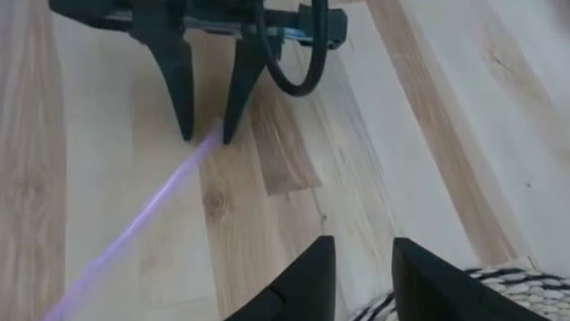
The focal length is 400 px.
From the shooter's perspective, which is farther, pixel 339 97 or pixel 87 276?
pixel 339 97

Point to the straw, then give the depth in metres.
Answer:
(132, 227), 0.276 metres

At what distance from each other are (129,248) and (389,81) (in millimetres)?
243

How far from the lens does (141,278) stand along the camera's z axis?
25.8cm

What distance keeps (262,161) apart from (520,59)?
26.4cm

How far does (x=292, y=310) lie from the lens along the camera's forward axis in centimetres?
6.4

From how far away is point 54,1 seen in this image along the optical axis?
0.27 m

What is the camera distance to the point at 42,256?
26.6 centimetres

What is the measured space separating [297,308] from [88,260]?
240 mm

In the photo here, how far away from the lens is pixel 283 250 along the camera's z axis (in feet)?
0.87

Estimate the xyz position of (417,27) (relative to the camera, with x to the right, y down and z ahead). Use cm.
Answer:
(12.8, -12.8, 37.8)

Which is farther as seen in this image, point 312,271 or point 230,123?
point 230,123

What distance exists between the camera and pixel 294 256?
0.865 feet

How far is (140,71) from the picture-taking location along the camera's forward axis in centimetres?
34.8

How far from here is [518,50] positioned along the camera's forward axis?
364 millimetres

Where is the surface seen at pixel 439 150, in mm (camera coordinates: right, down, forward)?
(123, -8, 306)

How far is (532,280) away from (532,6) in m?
0.30

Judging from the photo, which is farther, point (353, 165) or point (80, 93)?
point (80, 93)
